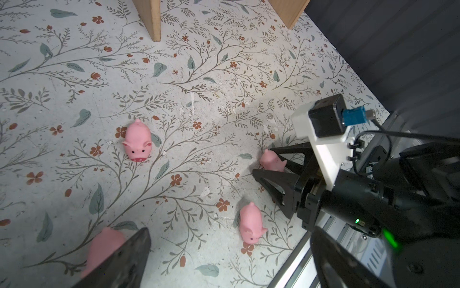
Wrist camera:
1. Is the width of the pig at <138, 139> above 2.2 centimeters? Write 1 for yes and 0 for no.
1
